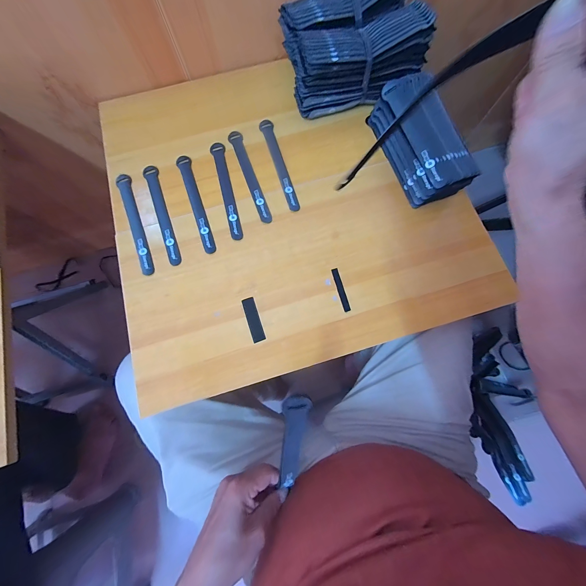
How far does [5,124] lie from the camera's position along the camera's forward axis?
0.496 meters

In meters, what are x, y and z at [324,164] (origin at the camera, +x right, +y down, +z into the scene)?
(0.062, -0.253, 0.498)

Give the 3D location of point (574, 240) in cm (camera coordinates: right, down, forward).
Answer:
(23.1, -4.3, 20.7)

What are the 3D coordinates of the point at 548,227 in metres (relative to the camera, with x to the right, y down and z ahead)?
(0.207, -0.053, 0.204)

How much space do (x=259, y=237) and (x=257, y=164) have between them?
14.3 centimetres

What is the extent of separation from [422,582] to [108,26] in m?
0.840

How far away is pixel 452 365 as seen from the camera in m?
0.423

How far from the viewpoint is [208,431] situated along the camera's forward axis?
1.288 ft

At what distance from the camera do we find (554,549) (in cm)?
20.3

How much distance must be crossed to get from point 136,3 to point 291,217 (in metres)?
0.410

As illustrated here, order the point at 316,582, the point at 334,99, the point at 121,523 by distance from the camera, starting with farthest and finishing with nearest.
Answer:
1. the point at 121,523
2. the point at 334,99
3. the point at 316,582

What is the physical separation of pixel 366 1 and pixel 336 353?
56.8 cm

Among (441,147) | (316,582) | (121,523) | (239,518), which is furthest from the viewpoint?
(121,523)

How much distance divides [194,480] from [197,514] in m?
0.043

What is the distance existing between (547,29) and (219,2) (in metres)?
0.523

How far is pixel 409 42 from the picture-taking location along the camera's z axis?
390mm

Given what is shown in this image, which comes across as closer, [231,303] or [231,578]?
[231,578]

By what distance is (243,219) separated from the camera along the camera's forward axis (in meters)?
0.431

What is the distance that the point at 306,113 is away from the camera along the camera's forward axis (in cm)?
46.3

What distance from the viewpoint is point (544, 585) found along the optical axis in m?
0.185

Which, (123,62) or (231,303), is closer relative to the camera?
(231,303)

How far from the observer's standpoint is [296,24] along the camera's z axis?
0.412 m

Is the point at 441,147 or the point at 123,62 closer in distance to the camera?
the point at 441,147
